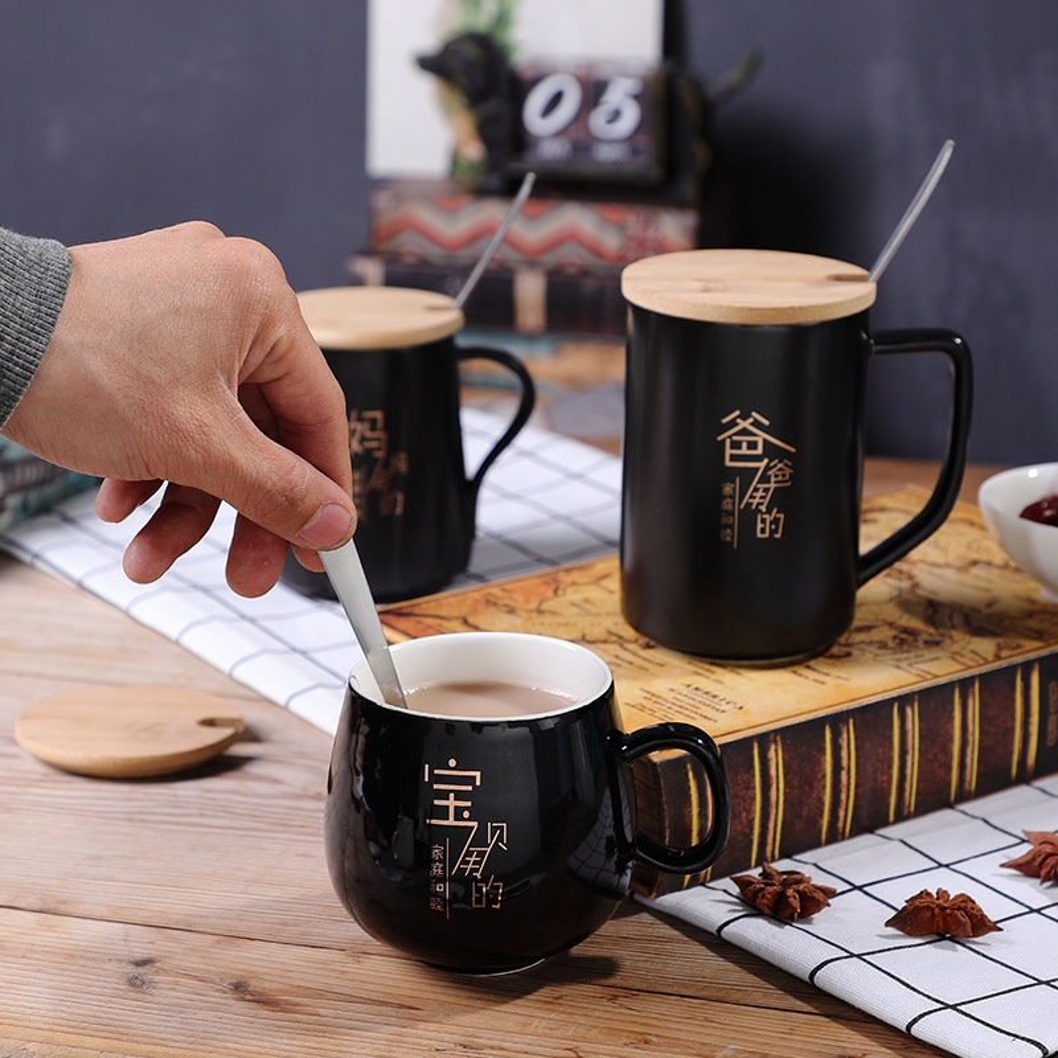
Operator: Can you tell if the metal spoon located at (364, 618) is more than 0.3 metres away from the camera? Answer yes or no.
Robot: yes
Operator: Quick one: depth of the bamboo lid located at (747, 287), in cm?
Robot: roughly 74.8 centimetres
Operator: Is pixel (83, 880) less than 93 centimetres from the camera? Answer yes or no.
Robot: yes
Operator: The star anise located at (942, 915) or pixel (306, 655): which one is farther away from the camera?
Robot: pixel (306, 655)
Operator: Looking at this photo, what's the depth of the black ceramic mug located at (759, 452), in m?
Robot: roughly 0.743 metres
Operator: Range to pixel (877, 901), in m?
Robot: roughly 0.706 metres
